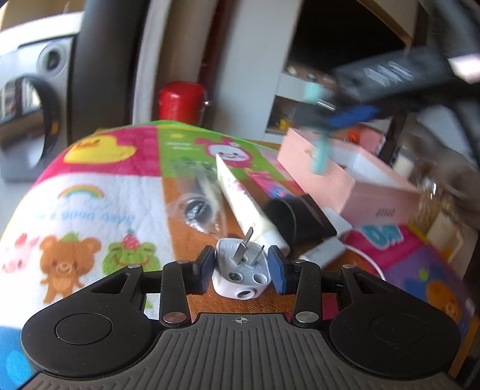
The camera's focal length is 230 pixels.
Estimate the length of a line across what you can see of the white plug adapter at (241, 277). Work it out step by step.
Real span ~ 4.0 cm
Opposite edges: (236, 238), (244, 300)
Span in the image = sqrt((244 - 236)**2 + (300 - 238)**2) = 63 px
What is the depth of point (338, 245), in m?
0.209
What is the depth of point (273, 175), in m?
0.362
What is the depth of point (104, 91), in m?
0.892
